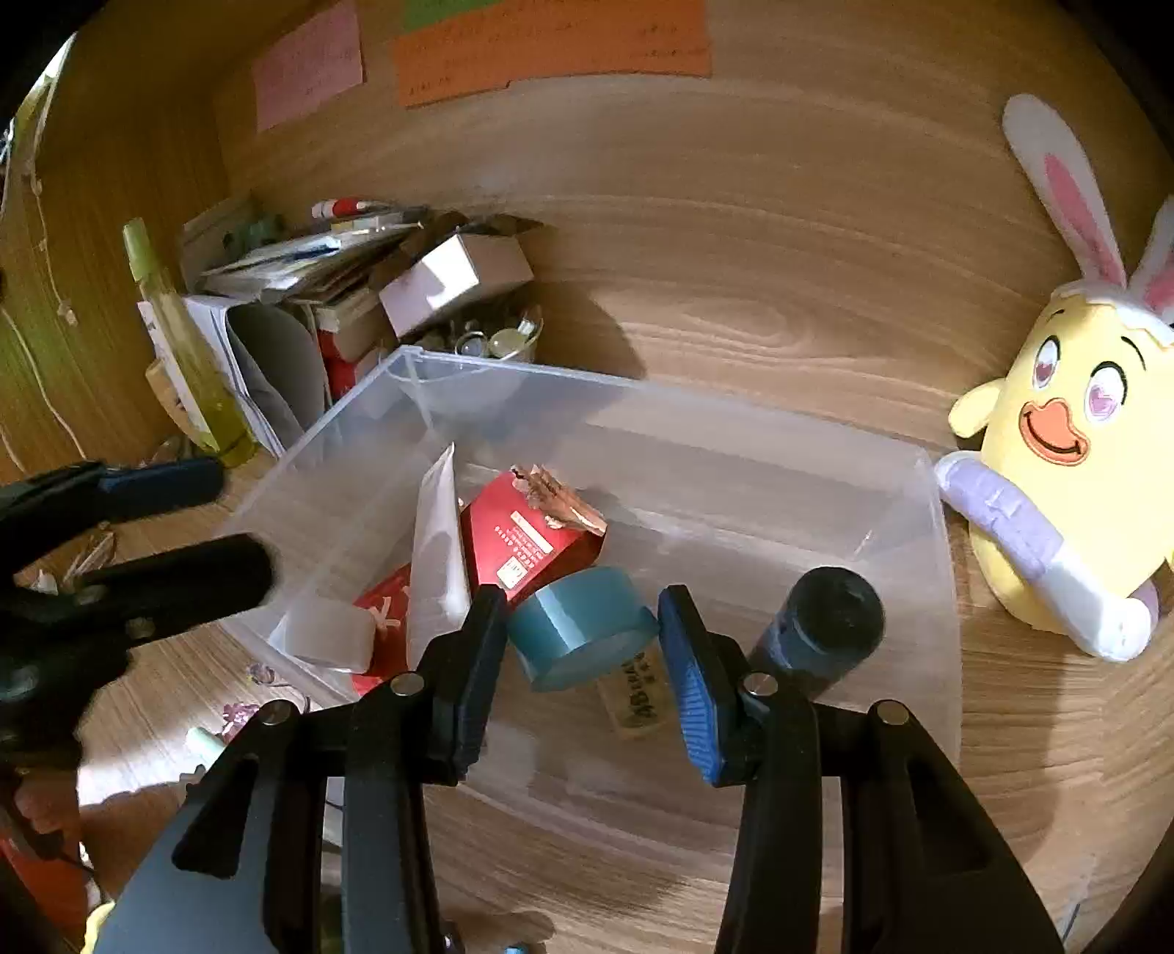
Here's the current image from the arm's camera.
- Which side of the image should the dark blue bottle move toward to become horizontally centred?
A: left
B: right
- A
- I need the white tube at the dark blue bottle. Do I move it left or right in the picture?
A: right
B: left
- A
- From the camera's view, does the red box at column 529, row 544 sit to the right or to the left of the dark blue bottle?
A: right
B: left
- B
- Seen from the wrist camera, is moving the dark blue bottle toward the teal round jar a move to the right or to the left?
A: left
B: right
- A
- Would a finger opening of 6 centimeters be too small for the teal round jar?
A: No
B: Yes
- A
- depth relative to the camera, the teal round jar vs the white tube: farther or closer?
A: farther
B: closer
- B
